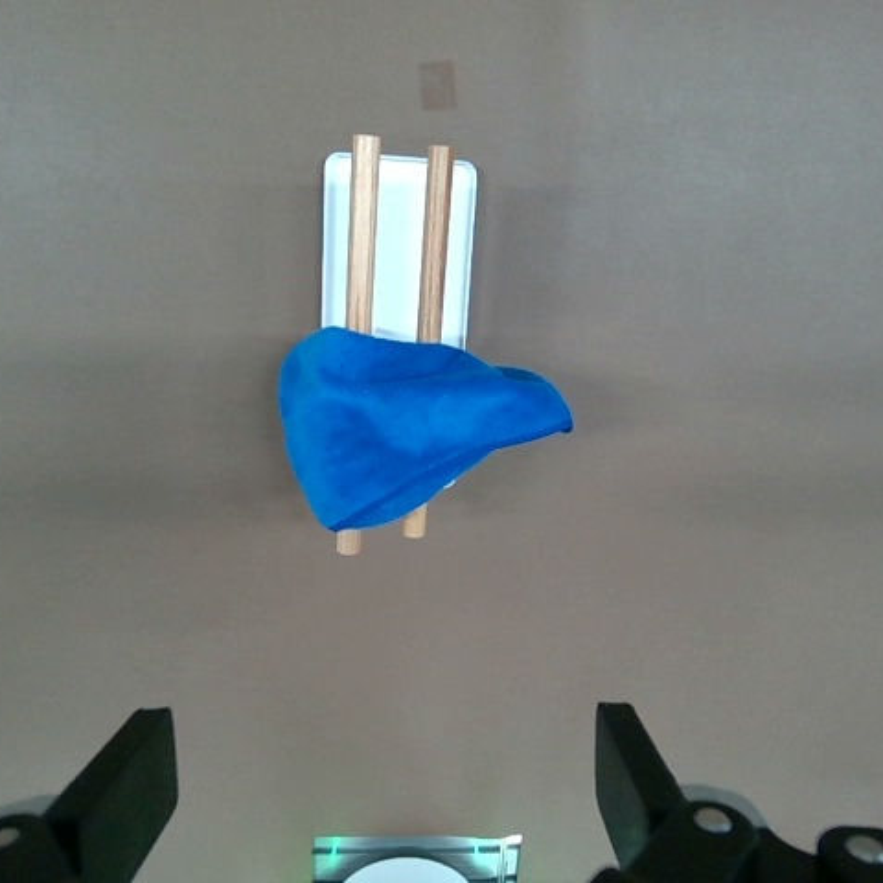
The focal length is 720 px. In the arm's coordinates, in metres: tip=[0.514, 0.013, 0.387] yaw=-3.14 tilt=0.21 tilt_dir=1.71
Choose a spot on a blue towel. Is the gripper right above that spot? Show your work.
Blue towel: pixel (385, 418)
Where the gripper would land: (401, 426)
Gap right in the picture ≈ -0.009 m
Gap up in the picture ≈ 0.005 m
Picture right, in the arm's axes = (cos(yaw), sin(yaw)) = (cos(-3.14), sin(-3.14)) = (-1.000, -0.002)
Picture up, in the arm's axes = (-sin(yaw), cos(yaw)) = (0.002, -1.000)
Move = gap right × picture right + gap up × picture up = -0.009 × (-1.000, -0.002) + 0.005 × (0.002, -1.000) = (0.009, -0.005) m
Target = tip + move = (0.514, 0.013) + (0.009, -0.005) = (0.523, 0.008) m
Length of the move = √(0.009² + (-0.005)²) = 0.010 m
Lined up (within 0.02 m)? 0.010 < 0.02, so yes
